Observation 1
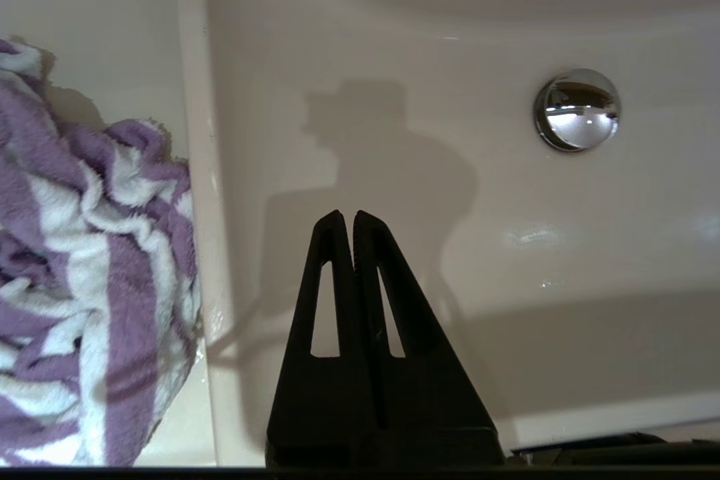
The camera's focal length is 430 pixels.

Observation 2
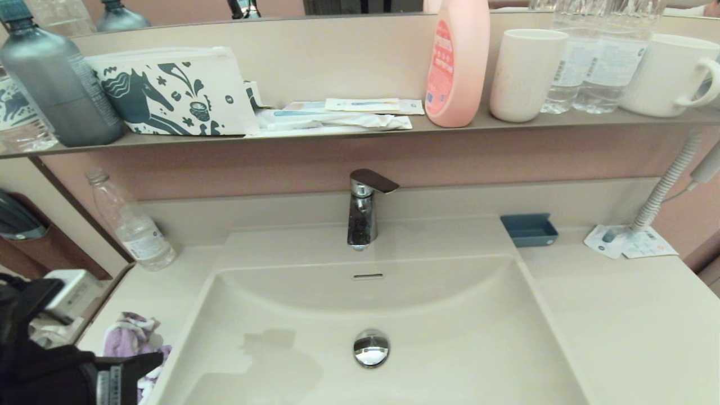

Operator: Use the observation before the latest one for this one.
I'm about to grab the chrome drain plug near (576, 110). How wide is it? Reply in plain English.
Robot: Somewhere near 6.8 cm.
